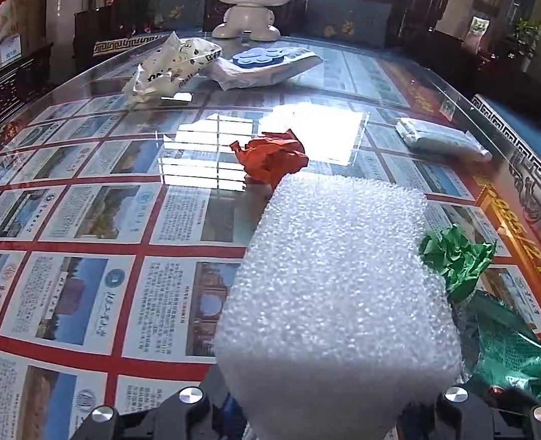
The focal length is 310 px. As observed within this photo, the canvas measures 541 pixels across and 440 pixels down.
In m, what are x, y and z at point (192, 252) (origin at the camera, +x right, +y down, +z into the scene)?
(-0.051, 0.020, 0.199)

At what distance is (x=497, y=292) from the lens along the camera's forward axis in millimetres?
187

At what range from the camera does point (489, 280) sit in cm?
19.6

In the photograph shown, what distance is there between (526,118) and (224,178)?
5.158 feet

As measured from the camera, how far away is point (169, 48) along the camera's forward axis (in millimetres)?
388

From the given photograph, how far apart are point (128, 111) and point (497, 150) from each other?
57.3 cm

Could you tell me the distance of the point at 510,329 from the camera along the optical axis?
135mm

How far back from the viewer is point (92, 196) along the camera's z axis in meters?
0.235

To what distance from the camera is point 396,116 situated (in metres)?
0.432

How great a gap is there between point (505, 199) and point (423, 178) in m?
0.121

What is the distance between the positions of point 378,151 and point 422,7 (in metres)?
1.909

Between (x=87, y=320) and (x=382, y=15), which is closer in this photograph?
(x=87, y=320)

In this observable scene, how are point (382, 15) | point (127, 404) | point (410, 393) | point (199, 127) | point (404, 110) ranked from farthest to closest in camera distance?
point (382, 15) > point (404, 110) > point (199, 127) > point (127, 404) > point (410, 393)

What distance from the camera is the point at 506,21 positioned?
123.5cm

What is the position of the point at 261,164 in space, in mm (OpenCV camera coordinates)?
(-8, -42, 236)

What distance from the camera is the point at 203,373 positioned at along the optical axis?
0.139 metres

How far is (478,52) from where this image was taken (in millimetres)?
1145

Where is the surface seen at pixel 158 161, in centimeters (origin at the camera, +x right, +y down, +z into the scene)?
(-10.6, -5.6, 27.7)

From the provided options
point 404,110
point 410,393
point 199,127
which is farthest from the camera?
point 404,110

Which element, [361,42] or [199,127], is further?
[361,42]

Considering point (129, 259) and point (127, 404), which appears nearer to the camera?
point (127, 404)

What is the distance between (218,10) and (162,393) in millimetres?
1621

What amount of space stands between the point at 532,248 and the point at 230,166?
0.311 m
